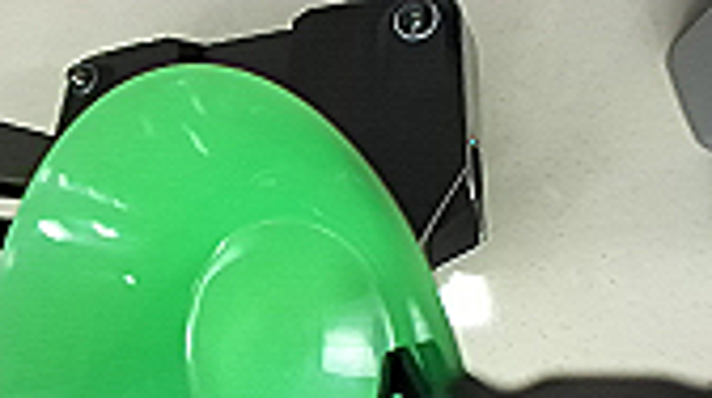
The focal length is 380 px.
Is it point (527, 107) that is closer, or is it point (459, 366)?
point (459, 366)

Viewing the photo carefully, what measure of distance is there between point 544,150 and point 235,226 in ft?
2.113

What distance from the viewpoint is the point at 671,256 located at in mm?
623

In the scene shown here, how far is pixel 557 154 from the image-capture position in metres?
0.684

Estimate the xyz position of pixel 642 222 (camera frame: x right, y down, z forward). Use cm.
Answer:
(48.0, 3.9, 64.0)

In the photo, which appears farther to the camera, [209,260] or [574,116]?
[574,116]

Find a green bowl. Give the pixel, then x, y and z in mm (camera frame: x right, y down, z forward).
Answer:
[214,243], at (-73, 23, 199)

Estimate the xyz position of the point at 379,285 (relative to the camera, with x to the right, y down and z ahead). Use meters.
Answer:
(0.010, 0.038, 0.166)

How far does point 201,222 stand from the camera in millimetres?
205

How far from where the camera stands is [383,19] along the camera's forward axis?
0.483m

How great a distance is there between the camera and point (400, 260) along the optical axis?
140mm

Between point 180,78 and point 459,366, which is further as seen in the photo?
point 180,78

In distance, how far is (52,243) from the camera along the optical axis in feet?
0.593

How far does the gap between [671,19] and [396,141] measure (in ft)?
1.952

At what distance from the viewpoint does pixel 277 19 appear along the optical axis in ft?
2.829

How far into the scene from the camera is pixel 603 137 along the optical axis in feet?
2.186

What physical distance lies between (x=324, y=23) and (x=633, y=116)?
21.61 inches

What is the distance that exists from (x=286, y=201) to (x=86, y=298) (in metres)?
0.106
